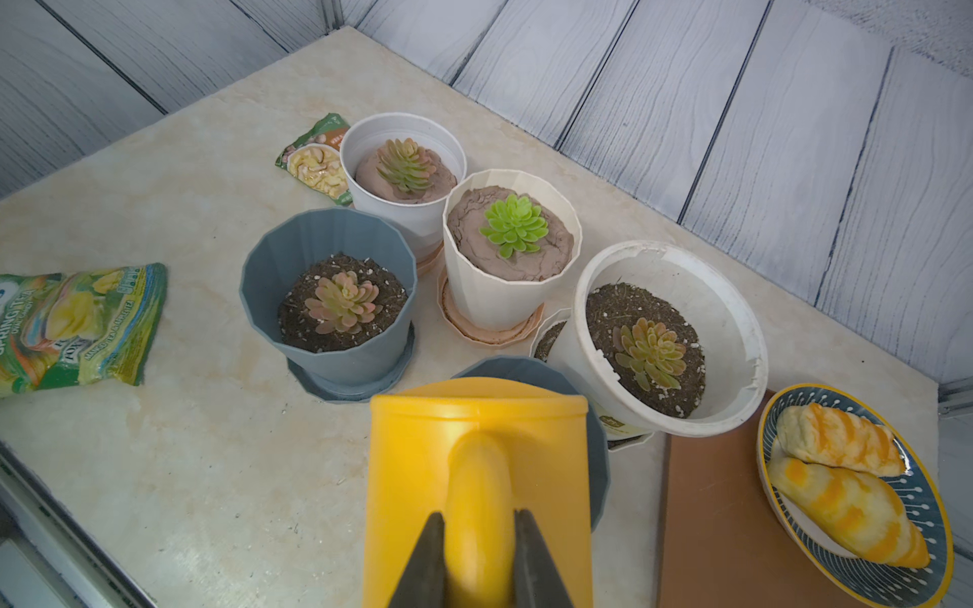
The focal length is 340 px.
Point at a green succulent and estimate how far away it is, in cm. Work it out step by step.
Location: (515, 220)
Edges: (496, 201), (535, 251)
Span in pixels = sqrt((535 - 496)^2 + (251 - 201)^2) = 63 px
Physical span ≈ 5.9 cm
Depth = focal length * physical span / span in pixels = 340 * 5.9 / 63 = 31.8 cm
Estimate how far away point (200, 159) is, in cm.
47.6
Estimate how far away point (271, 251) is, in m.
0.293
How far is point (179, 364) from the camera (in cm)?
35.8
